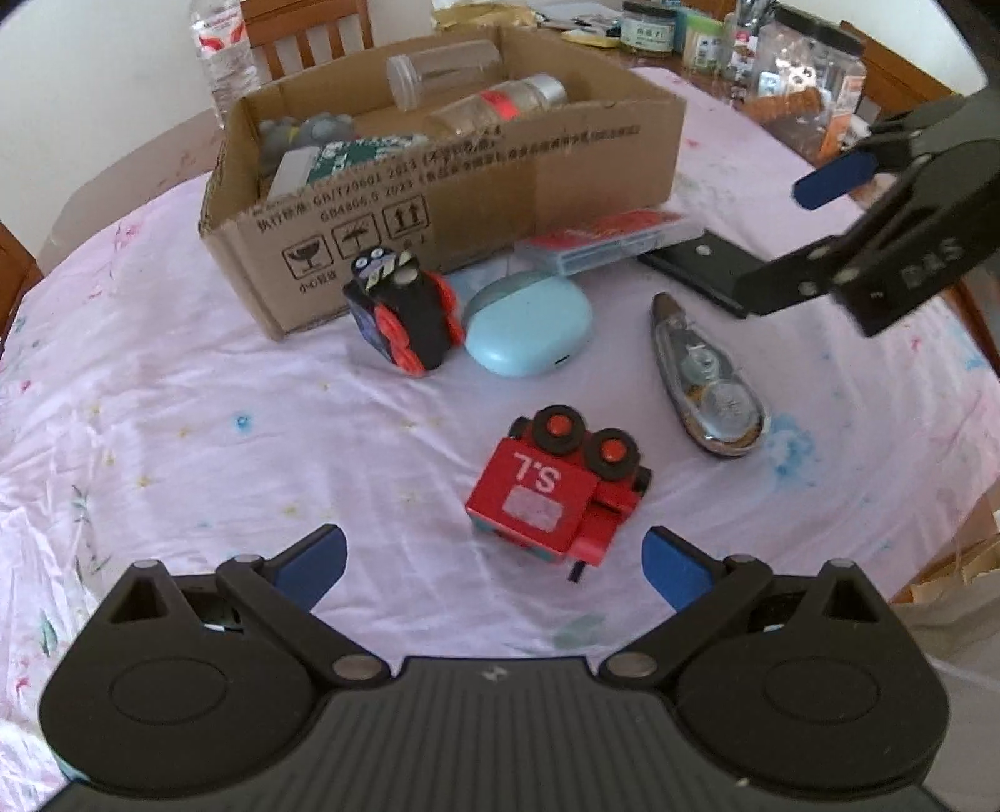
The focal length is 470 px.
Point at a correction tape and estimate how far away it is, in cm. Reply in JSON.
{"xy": [706, 381], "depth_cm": 18.4}
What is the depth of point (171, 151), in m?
0.398
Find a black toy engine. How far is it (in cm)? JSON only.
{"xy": [407, 318], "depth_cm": 16.8}
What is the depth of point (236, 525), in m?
0.172
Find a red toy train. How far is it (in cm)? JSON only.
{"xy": [555, 488], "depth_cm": 14.4}
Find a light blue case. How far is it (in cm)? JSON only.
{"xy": [532, 325], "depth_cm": 18.9}
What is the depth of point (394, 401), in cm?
19.7
